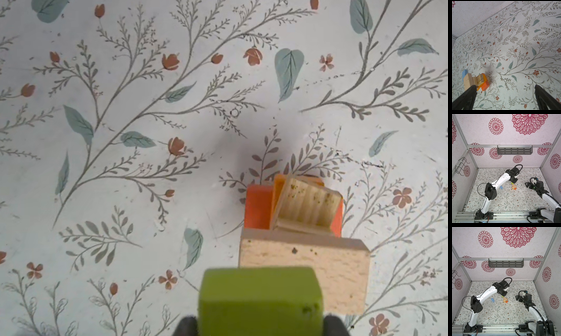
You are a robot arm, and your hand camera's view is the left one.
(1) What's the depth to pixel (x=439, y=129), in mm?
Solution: 230 millimeters.
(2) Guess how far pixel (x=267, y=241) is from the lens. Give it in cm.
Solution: 16.3 centimeters.
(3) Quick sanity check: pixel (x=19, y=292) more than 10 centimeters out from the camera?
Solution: Yes.
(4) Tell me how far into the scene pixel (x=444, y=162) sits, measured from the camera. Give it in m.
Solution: 0.233 meters.
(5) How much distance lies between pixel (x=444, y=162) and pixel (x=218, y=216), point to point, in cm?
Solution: 16.2 centimeters.
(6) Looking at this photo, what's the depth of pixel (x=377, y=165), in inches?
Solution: 9.4 inches.
